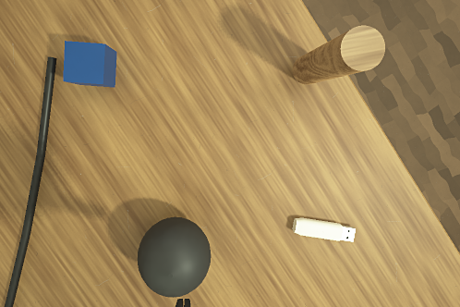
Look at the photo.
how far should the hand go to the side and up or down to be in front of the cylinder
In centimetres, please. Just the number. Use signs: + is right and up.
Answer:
[8.8, 14.1]
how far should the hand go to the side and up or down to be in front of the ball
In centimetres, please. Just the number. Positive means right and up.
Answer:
[-0.9, 1.0]
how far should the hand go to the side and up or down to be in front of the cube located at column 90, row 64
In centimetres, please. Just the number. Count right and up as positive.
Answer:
[-7.2, 14.5]
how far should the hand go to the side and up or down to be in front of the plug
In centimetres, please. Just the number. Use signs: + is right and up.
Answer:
[11.4, 1.0]
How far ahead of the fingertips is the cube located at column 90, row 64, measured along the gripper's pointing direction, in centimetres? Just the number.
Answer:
6.0
